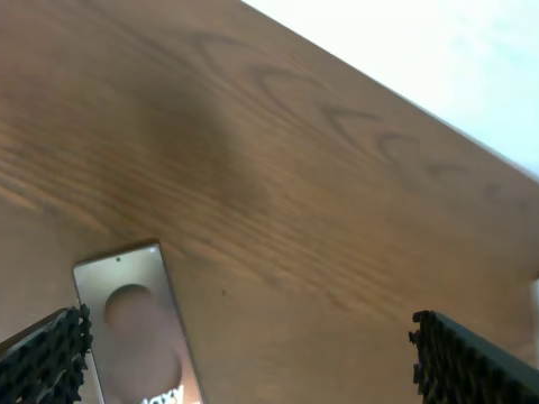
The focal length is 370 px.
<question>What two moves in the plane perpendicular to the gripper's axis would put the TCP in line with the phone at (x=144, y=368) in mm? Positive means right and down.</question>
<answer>[-100, +193]</answer>
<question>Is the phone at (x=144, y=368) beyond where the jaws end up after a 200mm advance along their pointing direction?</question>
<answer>No</answer>
